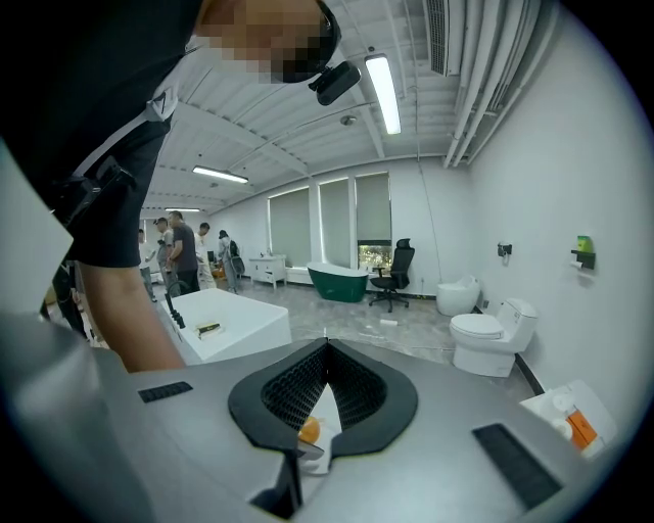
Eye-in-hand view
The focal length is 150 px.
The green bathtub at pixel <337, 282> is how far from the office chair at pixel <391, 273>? 92 cm
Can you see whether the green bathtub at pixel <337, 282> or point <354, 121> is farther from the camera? The green bathtub at pixel <337, 282>
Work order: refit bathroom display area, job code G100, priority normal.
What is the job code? The job code is G100.
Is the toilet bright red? No, it's white.
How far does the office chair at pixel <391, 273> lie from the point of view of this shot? 230 cm
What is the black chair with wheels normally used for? It is normally used for sitting at a desk.
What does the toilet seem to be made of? It seems to be made of glazed ceramic.
